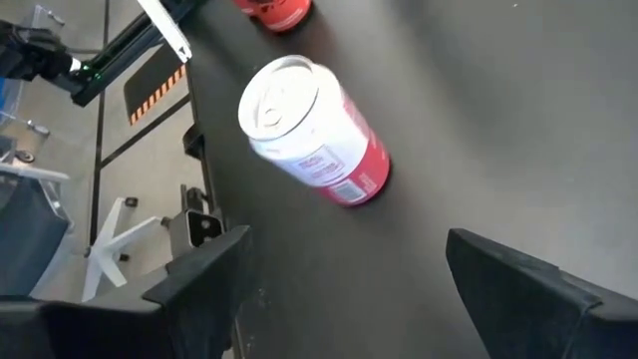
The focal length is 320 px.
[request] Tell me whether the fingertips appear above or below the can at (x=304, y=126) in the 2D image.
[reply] below
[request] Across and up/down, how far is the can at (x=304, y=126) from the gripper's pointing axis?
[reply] 2.0 cm left; 2.2 cm up
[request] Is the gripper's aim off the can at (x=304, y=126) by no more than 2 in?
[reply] yes
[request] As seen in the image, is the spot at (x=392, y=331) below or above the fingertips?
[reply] below
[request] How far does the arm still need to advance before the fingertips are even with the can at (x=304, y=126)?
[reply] about 8.2 cm
